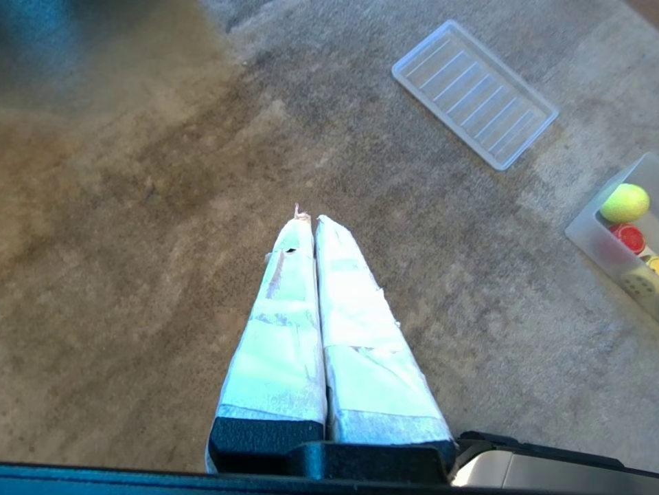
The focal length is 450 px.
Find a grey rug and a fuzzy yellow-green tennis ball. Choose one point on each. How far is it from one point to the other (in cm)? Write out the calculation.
Grey rug: at (85, 145), depth ≈ 72.3 cm
Fuzzy yellow-green tennis ball: at (628, 203), depth ≈ 72.3 cm
Difference in the image plane ≈ 89.3 cm
Depth difference = 72.3 − 72.3 = 0.0 cm
Total distance = √(difference in the image plane² + depth difference²) = √(89.3² + 0.0²) = 89.3 cm
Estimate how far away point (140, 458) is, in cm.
60.9
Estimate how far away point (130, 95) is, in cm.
75.6
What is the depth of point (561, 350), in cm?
70.6
